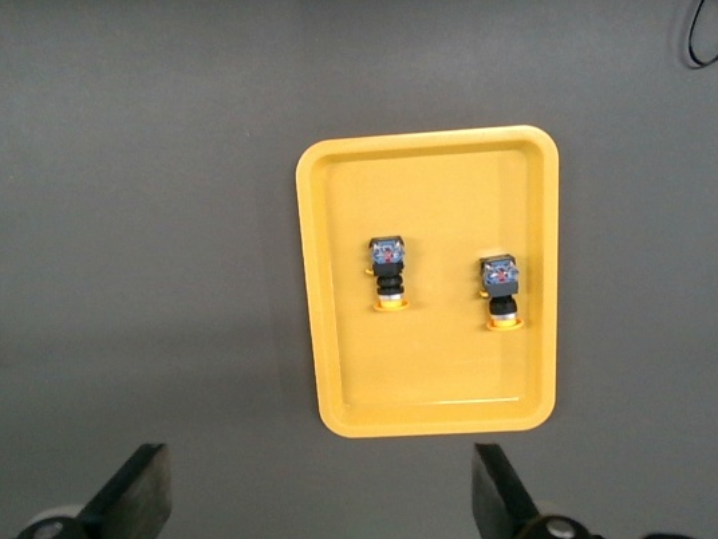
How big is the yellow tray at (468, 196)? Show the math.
Actual size ≈ 33.4 cm
Edge pixels: (424, 133), (446, 432)
Apparent size = √((446 − 424)² + (432 − 133)²) = 300 px
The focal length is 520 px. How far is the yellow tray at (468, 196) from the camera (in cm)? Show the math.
Depth = focal length × actual size / apparent size = 520 × 33.4 / 300 = 57.9 cm
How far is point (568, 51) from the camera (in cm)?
52.0
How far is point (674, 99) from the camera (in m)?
0.524
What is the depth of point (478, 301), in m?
0.585
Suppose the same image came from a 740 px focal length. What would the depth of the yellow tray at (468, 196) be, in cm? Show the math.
Depth = focal length × actual size / apparent size = 740 × 33.4 / 300 = 82.4 cm
